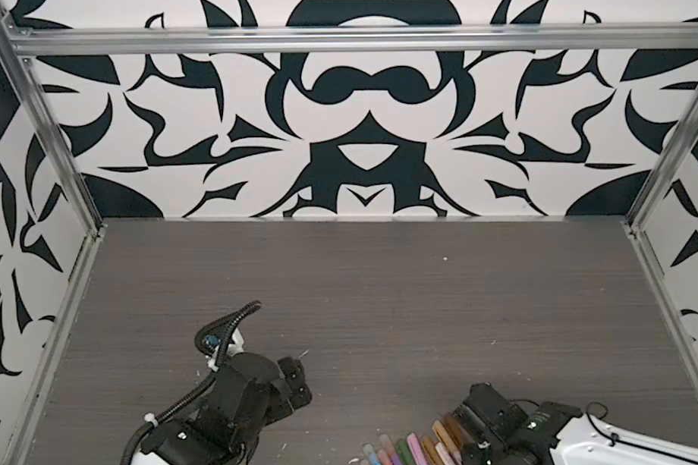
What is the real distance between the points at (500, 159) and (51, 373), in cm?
95.1
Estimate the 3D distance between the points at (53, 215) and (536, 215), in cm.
100.7
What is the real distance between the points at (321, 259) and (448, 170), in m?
0.318
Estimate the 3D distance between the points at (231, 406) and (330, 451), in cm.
34.4
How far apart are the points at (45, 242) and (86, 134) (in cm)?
22.2
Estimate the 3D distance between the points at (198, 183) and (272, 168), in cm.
16.1
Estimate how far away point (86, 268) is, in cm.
120.9
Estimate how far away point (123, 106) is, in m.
1.062
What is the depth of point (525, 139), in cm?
113.1
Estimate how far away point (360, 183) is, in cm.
120.2
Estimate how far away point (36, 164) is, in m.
1.078
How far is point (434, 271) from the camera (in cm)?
117.0
